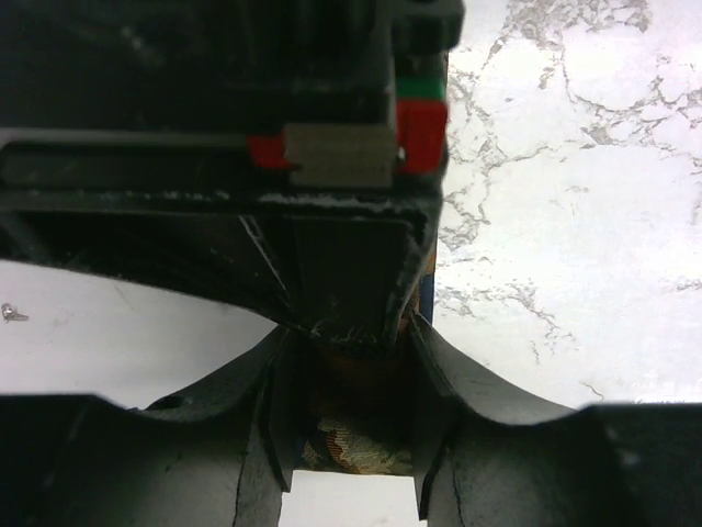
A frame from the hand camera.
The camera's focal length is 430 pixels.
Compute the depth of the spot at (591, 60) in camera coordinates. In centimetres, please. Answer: 13.7 cm.
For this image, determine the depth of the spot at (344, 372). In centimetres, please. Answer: 12.7 cm.
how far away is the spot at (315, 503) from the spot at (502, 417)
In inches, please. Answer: 6.0 in.
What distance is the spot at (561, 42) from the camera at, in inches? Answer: 5.3 in.
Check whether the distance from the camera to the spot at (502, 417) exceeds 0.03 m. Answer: Yes.
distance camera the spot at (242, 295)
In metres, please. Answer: 0.093 m.
